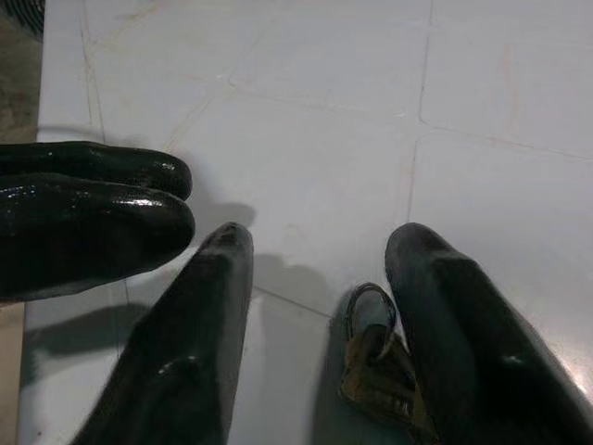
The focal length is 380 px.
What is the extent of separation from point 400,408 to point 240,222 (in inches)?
3.27

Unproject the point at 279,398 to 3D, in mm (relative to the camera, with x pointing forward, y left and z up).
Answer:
(97, 4, -47)

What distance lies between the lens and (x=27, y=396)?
107 millimetres

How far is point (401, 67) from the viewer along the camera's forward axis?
19.7cm

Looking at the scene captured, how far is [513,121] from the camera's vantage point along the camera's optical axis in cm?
16.2

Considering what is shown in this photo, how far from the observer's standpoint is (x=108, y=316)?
0.389ft

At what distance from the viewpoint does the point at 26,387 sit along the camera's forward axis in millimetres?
108

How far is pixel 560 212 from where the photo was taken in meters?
0.13

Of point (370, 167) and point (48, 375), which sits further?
point (370, 167)

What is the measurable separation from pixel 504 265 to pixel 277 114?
11.4cm

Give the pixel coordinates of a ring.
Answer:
(375, 365)

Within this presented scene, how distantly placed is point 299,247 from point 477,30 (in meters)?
0.18

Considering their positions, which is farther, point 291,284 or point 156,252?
point 291,284

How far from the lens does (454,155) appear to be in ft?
0.49

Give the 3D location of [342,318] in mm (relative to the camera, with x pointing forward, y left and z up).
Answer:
(110, -14, -29)

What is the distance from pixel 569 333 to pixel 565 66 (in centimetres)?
15.1

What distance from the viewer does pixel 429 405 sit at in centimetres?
7.9

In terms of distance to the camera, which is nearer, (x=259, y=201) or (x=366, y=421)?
(x=366, y=421)
